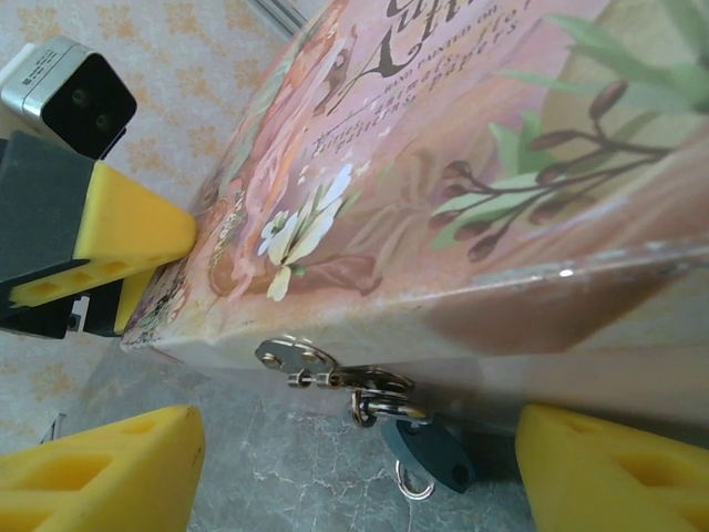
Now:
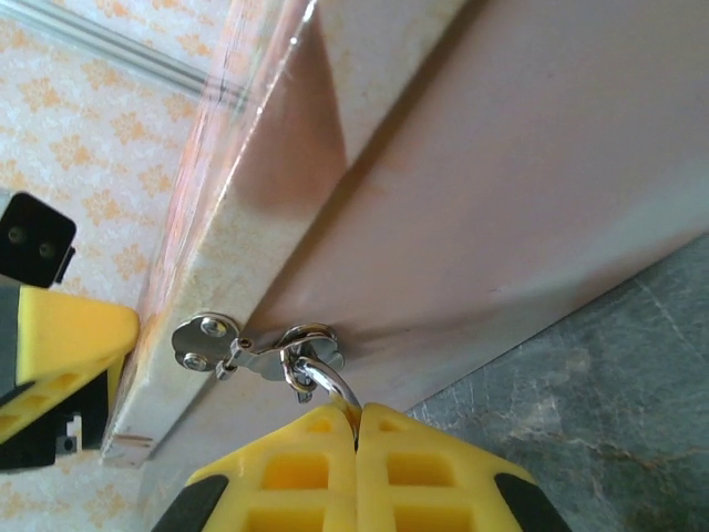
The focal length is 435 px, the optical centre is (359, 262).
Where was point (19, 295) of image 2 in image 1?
[92, 169]
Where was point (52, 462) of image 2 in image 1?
[61, 337]
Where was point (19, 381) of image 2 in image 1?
[75, 256]
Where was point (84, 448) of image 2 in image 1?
[86, 330]
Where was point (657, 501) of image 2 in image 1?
out of view
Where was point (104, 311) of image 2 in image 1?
[171, 210]
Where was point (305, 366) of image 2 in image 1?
moved
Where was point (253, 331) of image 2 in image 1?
moved
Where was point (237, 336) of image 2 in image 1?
moved
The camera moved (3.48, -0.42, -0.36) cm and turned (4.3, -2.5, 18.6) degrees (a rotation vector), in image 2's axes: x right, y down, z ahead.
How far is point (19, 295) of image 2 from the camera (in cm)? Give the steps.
Match in image 1: (92, 169)
Lens distortion: small
Corrected for the turn = (92, 169) rotated by (-4.3, 2.5, -18.6) degrees = (109, 288)
Shift in x = 109 - 19 = 90 px
Pixels from centre = 109 - 359 = -250 px
Depth = (focal length * move right - pixels from centre * move ahead) / shift = (435 * 3.48 - (-250) * (-0.36)) / 90 = (1513.8 - 90) / 90 = 1423.8 / 90 = 15.8 cm
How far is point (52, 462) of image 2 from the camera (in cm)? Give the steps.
Match in image 1: (61, 337)
Lens distortion: small
Corrected for the turn = (61, 337) rotated by (-4.3, 2.5, -18.6) degrees = (125, 457)
Shift in x = 125 - 52 = 73 px
Pixels from centre = 125 - 359 = -234 px
Depth = (focal length * move right - pixels from centre * move ahead) / shift = (435 * 3.48 - (-234) * (-0.36)) / 73 = (1513.8 - 84.24) / 73 = 1429.56 / 73 = 19.6 cm
